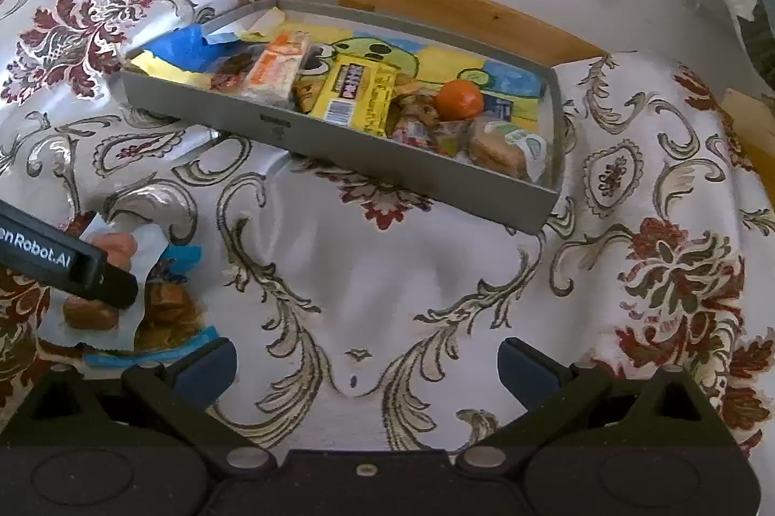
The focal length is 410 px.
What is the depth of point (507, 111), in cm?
33.1
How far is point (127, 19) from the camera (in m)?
0.316
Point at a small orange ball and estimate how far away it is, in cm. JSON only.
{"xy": [459, 99], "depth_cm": 28.1}
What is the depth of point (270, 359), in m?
0.189
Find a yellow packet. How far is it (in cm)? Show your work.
Pixel: (355, 99)
Edge pixels: (324, 85), (390, 101)
Size in pixels = √((390 - 324)² + (101 - 85)²) = 68 px
Physical size ≈ 4.9 cm
Distance from the camera = focal length × physical size / size in pixels = 410 × 4.9 / 68 = 29.5 cm
